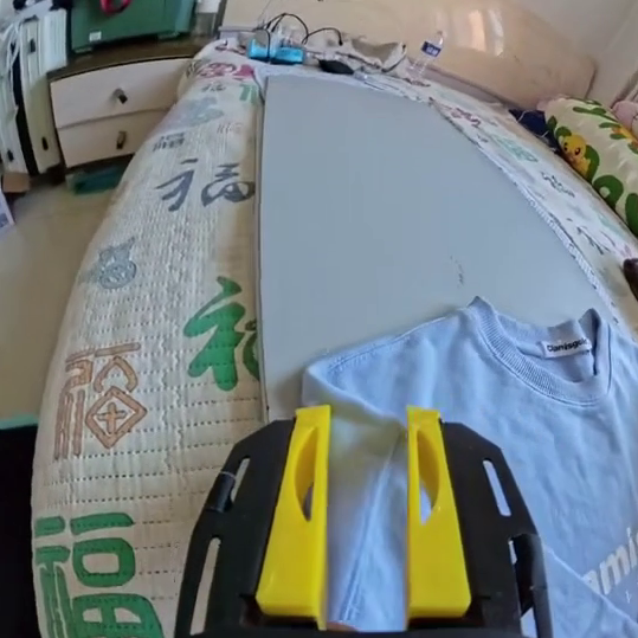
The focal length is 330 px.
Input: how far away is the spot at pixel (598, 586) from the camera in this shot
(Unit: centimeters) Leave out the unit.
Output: 12.1
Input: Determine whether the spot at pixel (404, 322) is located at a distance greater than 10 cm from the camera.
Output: yes
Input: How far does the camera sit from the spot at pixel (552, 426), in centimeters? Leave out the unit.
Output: 19.8
